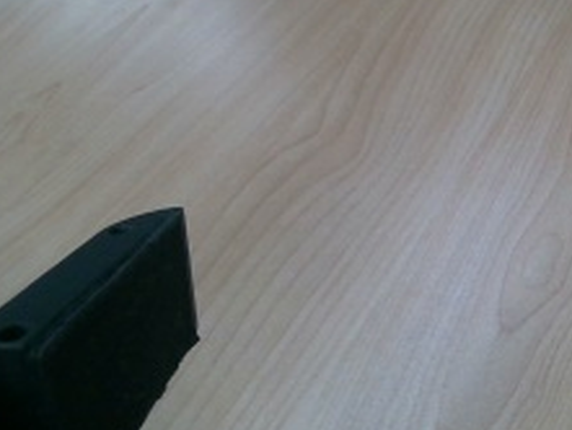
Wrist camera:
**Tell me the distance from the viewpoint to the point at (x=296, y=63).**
29.6 cm.

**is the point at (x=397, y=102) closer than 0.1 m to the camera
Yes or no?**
No.

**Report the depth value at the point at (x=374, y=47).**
28.6 cm.

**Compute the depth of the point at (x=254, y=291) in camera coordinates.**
23.3 cm.

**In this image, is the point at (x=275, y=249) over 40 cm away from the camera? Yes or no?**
No.

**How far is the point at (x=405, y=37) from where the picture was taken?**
28.4 cm.

